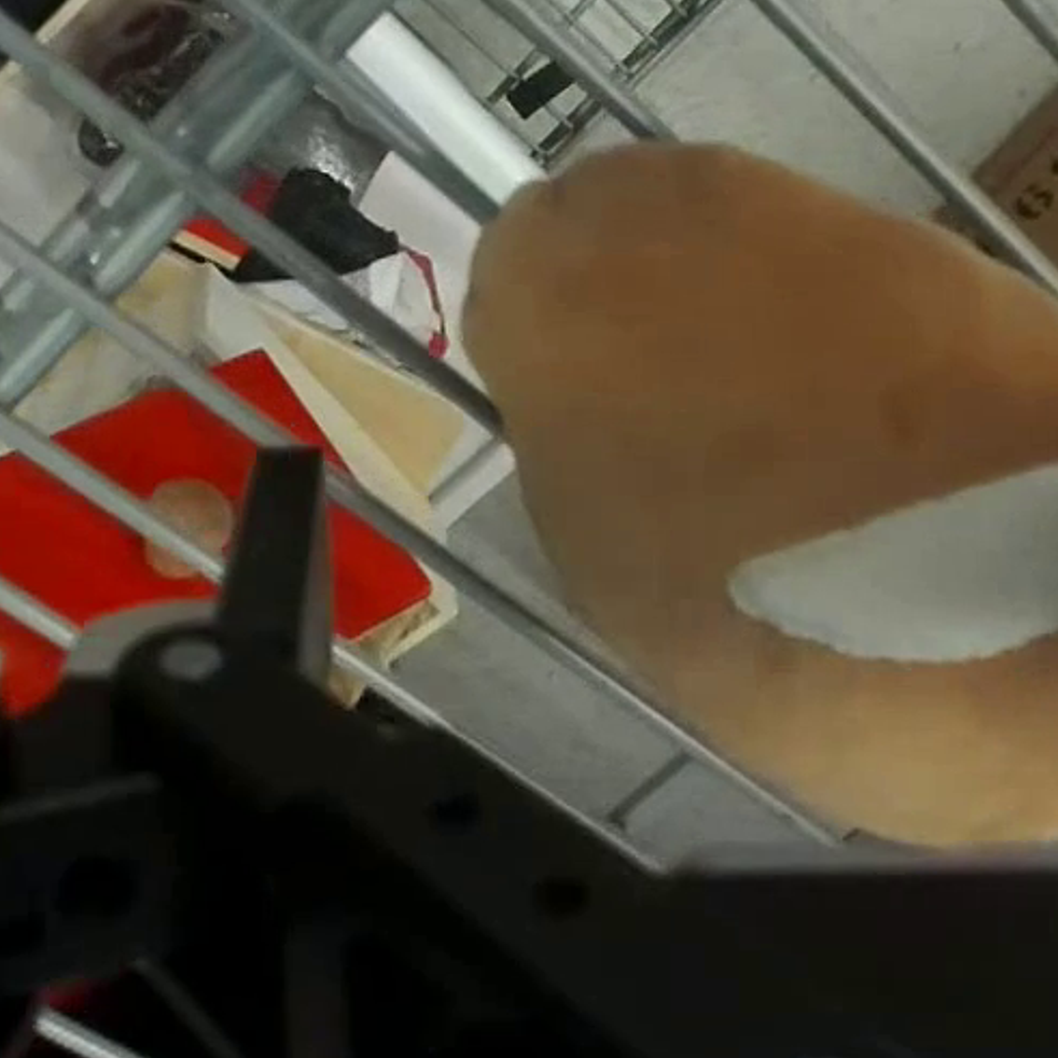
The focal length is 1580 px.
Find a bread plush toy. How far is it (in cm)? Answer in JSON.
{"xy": [832, 429], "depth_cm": 15.9}
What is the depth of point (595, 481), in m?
0.17
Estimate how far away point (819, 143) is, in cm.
87.0
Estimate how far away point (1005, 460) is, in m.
0.15
